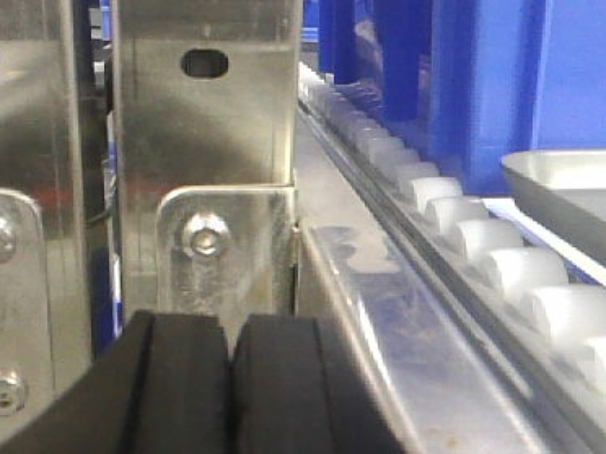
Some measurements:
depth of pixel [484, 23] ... 14in
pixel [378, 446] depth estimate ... 3in
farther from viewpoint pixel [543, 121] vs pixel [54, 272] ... Pixel [543, 121]
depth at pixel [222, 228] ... 9in
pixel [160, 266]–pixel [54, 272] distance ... 1in
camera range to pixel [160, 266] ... 9in
